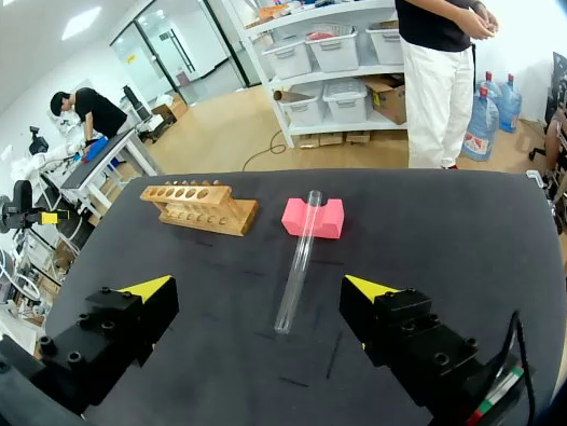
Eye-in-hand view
Camera-to-point at <355, 361> range? Tell me briefly.
Answer:
0.206 meters or so.
Which is closer: the point at <328, 170>, the pink block seen at <332, 219>? Tell me briefly.
Answer:
The pink block seen at <332, 219> is the nearer one.
Give me the depth of the point at <245, 97>. Tell me briefly.
Answer:
About 2.948 meters from the camera.
What depth does the camera see the point at <90, 258> at? Tell me briefly.
Answer:
Approximately 0.491 meters.
